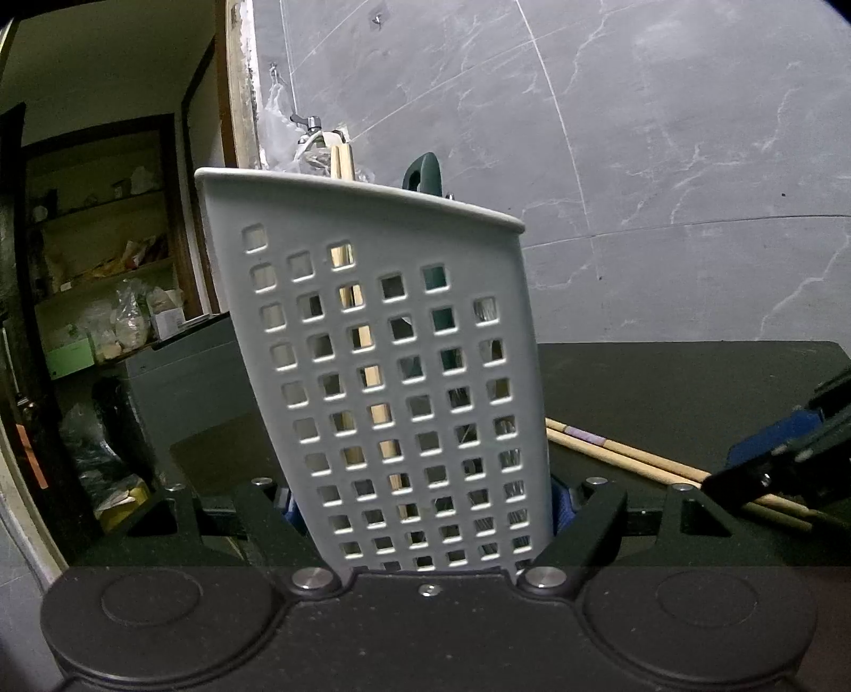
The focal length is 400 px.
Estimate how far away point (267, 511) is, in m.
0.08
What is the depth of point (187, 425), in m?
0.99
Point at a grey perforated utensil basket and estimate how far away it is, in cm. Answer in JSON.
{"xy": [382, 315], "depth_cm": 8.6}
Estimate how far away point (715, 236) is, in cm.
35.5
